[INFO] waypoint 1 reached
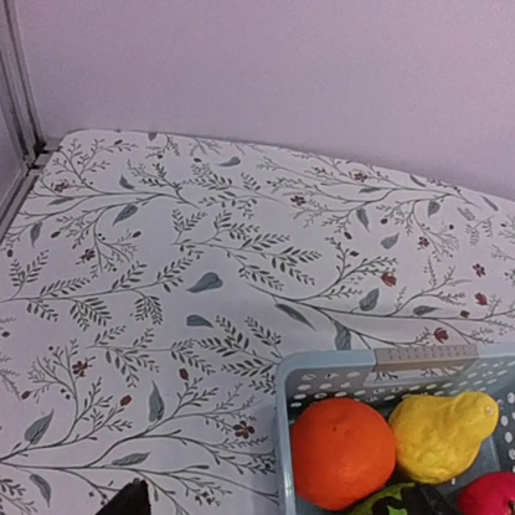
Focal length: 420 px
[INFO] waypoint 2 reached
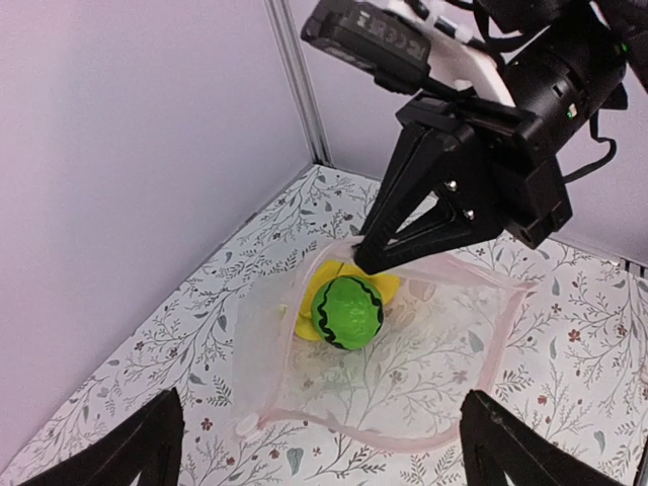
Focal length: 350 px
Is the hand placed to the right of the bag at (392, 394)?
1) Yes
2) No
2)
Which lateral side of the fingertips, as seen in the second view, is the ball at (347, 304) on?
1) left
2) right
2)
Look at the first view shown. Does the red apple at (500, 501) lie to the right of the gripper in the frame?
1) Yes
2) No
1)
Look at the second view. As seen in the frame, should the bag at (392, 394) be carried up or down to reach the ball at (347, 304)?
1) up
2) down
1)
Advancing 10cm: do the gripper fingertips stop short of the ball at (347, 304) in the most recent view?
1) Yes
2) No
1)
